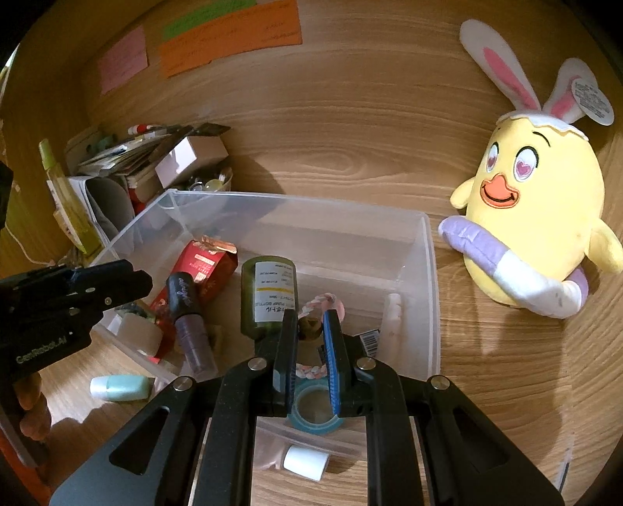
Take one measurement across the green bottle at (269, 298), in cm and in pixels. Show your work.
Real size ≈ 3.8 cm
Endpoints: (241, 298), (297, 298)
Size in the image = 297 - 241 = 56 px
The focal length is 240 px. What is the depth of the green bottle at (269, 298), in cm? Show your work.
Depth = focal length · real size / size in the image = 240 · 3.8 / 56 = 16.3 cm
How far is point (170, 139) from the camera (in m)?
0.231
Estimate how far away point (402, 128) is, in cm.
22.2
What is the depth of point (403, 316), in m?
0.160
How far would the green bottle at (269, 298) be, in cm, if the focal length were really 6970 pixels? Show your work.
Depth = focal length · real size / size in the image = 6970 · 3.8 / 56 = 473.0 cm
